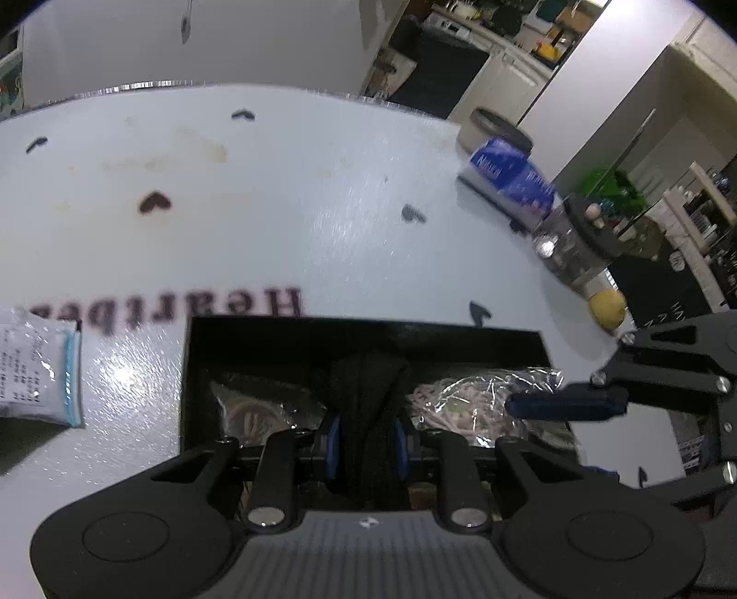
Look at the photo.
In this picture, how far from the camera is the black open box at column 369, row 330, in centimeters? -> roughly 15 centimeters
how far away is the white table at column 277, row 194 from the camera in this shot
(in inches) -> roughly 10 inches
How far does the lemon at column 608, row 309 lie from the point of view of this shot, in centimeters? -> roughly 34 centimeters
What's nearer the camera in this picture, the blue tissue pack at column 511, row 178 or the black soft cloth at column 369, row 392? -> the black soft cloth
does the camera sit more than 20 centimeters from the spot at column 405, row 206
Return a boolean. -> true
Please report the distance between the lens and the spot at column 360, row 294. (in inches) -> roughly 10 inches
